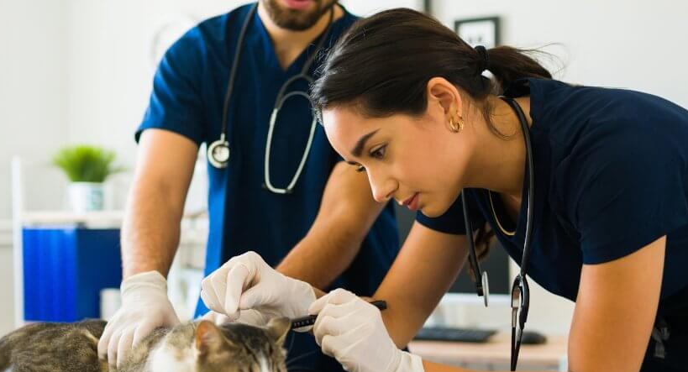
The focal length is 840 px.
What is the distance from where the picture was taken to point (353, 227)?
1476 mm

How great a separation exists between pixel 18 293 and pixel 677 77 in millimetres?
2673

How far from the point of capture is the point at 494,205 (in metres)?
1.31

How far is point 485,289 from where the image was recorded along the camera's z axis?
4.39 ft

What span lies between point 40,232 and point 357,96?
2.55 meters

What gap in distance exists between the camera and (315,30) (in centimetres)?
170

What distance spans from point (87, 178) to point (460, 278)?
169 centimetres

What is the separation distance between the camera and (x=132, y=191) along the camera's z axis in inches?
63.1

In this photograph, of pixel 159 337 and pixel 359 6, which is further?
pixel 359 6

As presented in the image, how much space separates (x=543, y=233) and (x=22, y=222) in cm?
278

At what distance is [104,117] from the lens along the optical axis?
13.0 ft

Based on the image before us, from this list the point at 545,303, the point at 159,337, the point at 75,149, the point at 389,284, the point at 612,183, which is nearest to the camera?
the point at 612,183

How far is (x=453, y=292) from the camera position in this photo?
2.94 meters

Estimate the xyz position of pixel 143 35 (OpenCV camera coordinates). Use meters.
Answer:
(-0.94, -0.70, 3.89)

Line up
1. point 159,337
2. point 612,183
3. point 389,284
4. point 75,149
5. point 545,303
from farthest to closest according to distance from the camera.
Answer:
point 75,149
point 545,303
point 389,284
point 159,337
point 612,183

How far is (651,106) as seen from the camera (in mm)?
1066

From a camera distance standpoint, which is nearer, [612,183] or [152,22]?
[612,183]

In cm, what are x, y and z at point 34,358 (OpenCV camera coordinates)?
(-46, 25, 122)

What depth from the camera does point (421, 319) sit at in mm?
1414

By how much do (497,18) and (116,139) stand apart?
1.88 meters

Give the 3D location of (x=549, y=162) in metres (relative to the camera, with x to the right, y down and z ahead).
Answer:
(0.27, -0.03, 1.11)

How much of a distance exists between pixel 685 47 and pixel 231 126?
1.90m

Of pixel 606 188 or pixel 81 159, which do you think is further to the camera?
pixel 81 159
